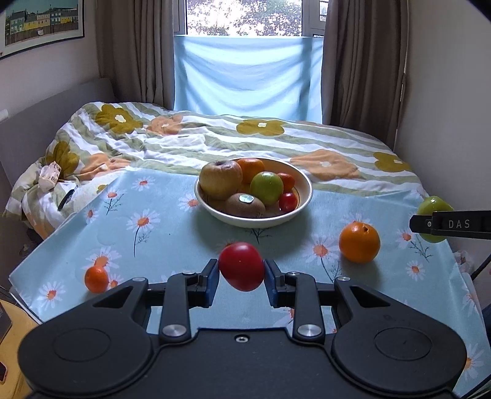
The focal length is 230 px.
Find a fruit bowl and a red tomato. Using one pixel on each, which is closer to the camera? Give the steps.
Fruit bowl: at (302, 182), depth ≈ 40.5 cm
Red tomato: at (241, 266), depth ≈ 13.7 cm
Compare the depths: 13.7 < 40.5
Closer: red tomato
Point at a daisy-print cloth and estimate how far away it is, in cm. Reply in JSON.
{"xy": [154, 232], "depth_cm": 34.7}
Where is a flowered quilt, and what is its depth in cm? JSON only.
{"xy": [104, 139], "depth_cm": 104.9}
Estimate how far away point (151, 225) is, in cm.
35.9
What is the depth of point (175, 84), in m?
1.523
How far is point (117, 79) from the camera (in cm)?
137.7
